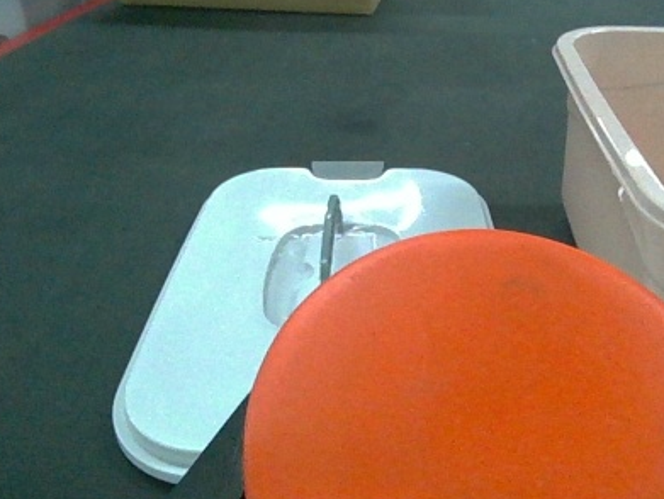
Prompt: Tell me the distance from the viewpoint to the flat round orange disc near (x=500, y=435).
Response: 2.4 inches.

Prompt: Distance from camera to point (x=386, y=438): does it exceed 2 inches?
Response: Yep.

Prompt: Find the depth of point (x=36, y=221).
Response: 23.4 inches.

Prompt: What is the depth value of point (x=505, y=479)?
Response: 2.3 inches.

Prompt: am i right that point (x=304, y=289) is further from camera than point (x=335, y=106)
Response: Nope.

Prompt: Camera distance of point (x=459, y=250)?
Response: 2.7 inches.

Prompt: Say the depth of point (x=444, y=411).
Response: 2.4 inches.

